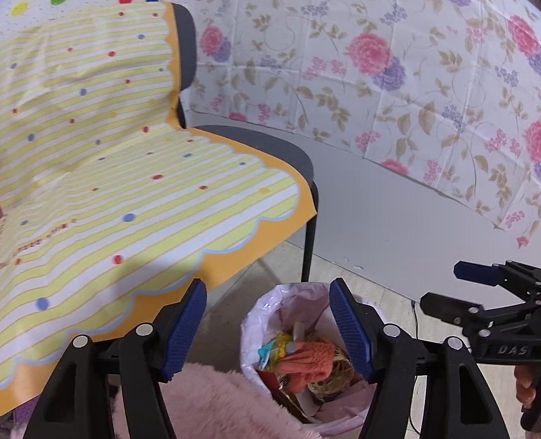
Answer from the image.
The distance between the lens and pixel <328, 374> is 29.6 cm.
The distance between the lens and pixel <308, 346> is 36.3 cm.
The distance between the lens and pixel <152, 292> is 18.2 cm.
The distance between the lens and pixel <416, 93> is 41.1 cm.
